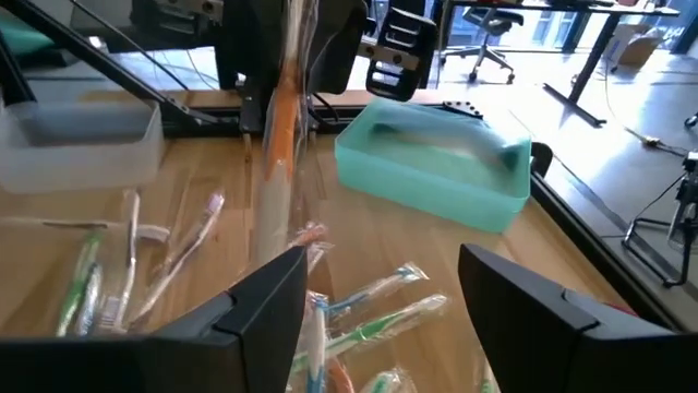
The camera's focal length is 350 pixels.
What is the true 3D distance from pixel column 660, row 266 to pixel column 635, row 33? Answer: about 3.198 m
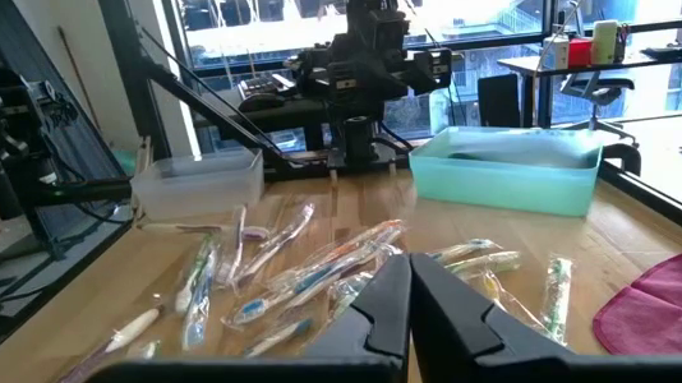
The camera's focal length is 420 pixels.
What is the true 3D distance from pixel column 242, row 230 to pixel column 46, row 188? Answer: about 0.467 m
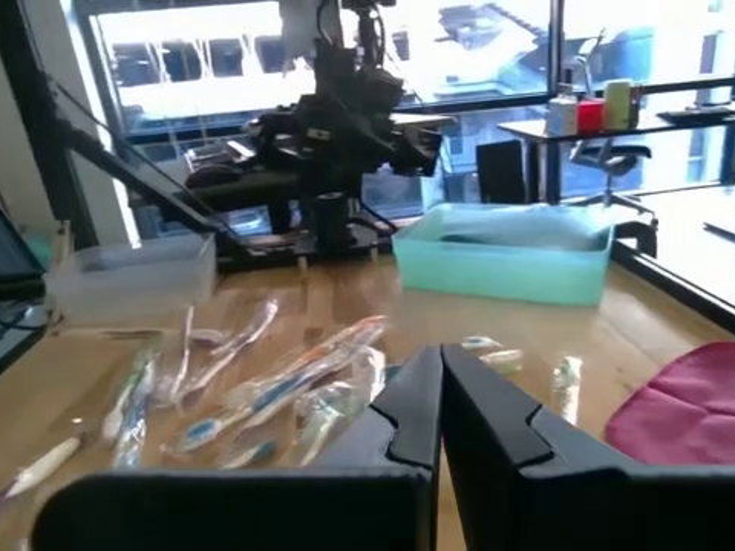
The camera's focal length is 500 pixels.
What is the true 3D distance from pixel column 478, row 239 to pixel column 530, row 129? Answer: about 2.163 m
